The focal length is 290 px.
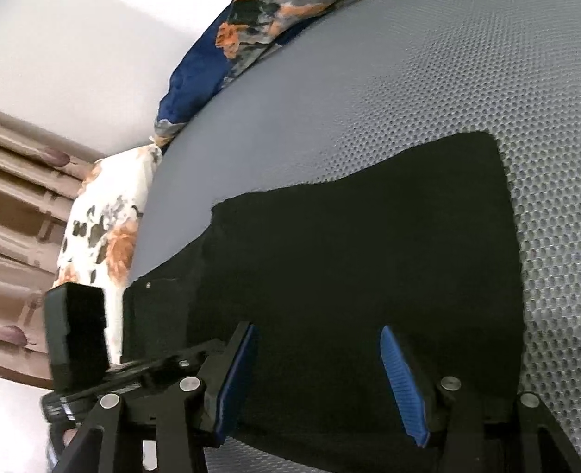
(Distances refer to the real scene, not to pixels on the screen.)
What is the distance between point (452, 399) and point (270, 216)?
21.5cm

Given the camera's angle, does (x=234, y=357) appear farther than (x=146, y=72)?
No

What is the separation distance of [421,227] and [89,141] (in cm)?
116.8

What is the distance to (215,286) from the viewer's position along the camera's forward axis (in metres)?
0.287

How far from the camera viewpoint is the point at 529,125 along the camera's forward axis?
12.2 centimetres

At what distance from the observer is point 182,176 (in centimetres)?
51.3

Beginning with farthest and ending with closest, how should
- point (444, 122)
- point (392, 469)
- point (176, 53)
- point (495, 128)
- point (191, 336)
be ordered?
point (176, 53) > point (191, 336) > point (444, 122) > point (495, 128) > point (392, 469)

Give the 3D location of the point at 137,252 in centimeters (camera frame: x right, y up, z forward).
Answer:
(-36.7, -3.1, 61.6)

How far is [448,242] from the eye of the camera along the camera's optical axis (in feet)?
0.476

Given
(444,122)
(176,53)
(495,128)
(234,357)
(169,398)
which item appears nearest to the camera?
(169,398)

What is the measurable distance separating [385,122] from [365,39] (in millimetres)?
146

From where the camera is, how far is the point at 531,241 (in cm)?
11.1

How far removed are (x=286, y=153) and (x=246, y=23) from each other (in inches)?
11.48

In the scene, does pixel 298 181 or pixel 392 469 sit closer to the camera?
pixel 392 469

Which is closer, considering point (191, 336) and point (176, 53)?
point (191, 336)

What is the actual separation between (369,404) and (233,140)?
0.370 metres

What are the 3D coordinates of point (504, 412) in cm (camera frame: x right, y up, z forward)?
(6.1, -5.1, 5.4)

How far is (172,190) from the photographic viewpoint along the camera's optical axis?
0.535 meters

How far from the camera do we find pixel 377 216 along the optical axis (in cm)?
18.5

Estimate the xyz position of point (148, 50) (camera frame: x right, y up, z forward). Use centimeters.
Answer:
(-35.0, 44.8, 51.9)

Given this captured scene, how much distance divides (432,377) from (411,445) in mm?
85

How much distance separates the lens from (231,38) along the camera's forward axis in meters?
0.403

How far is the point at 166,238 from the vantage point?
475 millimetres
